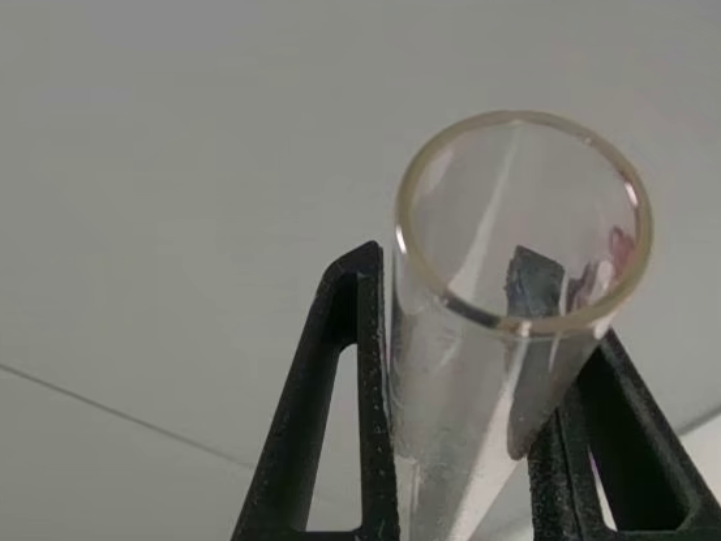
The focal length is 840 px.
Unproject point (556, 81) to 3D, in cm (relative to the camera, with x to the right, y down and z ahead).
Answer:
(8.0, -7.7, 34.4)

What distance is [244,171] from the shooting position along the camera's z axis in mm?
384

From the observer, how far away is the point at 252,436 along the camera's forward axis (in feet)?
1.73

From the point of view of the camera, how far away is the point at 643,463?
90mm

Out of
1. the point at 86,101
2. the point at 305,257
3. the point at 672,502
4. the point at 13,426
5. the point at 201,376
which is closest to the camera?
the point at 672,502

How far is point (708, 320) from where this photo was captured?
0.44 metres

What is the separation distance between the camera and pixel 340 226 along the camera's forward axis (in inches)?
15.95

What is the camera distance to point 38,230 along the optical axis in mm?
416

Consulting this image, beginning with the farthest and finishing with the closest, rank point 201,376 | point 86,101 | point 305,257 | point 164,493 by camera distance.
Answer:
point 164,493 → point 201,376 → point 305,257 → point 86,101

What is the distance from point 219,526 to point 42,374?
186 mm

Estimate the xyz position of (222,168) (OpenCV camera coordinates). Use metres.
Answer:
(-0.062, -0.046, 0.384)

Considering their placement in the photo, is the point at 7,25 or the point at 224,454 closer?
the point at 7,25

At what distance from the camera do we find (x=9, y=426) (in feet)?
1.76

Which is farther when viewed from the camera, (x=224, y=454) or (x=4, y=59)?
(x=224, y=454)

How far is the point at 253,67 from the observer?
34.6 cm

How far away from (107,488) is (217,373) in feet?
0.52

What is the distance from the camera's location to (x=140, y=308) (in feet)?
1.48

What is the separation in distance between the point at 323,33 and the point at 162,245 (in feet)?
0.48

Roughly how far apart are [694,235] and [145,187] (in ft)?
0.85

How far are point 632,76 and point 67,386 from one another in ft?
1.18

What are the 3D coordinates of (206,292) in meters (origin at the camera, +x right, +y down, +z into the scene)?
(-0.080, 0.012, 0.442)

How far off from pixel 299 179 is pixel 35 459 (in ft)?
1.00

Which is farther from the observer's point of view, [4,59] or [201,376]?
[201,376]
